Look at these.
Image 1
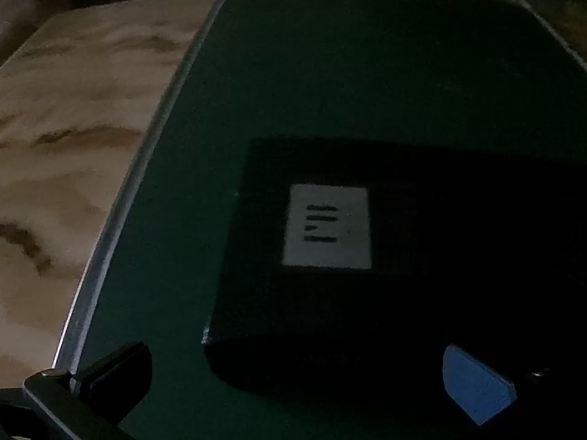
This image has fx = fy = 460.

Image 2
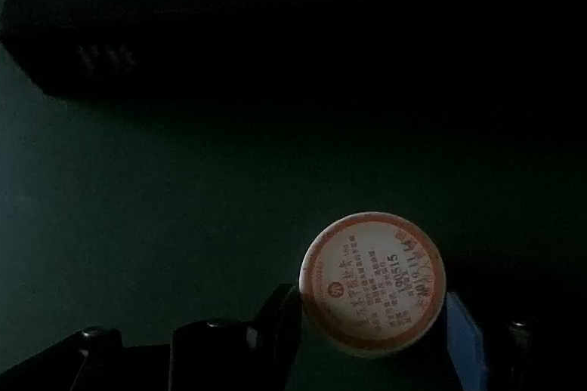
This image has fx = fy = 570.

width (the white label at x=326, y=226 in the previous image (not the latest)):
2 inches.
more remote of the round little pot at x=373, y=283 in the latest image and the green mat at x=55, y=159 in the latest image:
The green mat.
